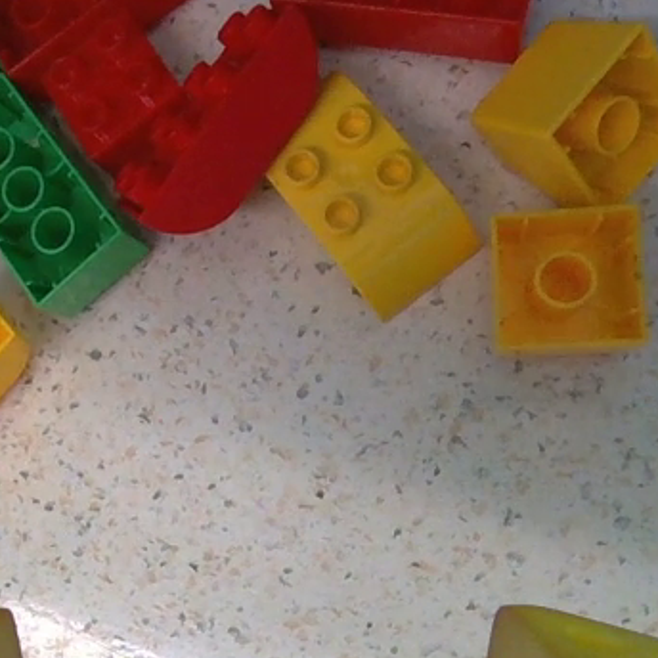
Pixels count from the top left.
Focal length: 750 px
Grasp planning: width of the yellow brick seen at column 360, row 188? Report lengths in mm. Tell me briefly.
Close to 31 millimeters.
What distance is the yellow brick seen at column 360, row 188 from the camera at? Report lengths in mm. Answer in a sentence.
It's 184 millimeters away.
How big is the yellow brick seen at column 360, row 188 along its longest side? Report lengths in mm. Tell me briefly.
About 53 millimeters.
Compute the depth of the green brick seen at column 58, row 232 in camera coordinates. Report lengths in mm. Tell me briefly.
Close to 210 millimeters.
